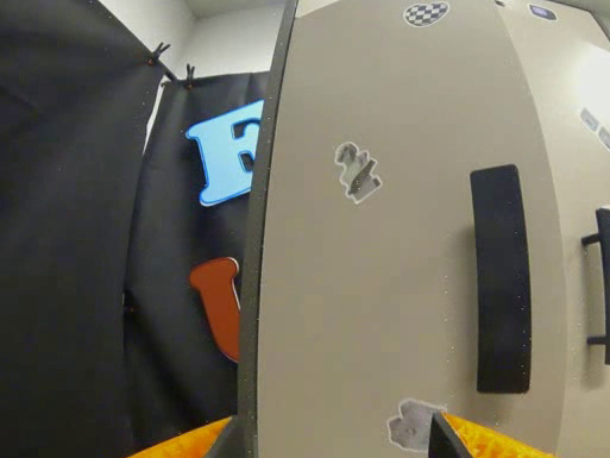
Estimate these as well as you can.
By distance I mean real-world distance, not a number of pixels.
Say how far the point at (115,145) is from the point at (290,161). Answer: Approx. 80.2 centimeters.
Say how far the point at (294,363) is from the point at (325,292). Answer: Approx. 8.4 centimeters.
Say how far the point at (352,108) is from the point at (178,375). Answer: Approx. 94.3 centimeters.
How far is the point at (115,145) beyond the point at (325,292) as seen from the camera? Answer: Approx. 63.3 centimeters.
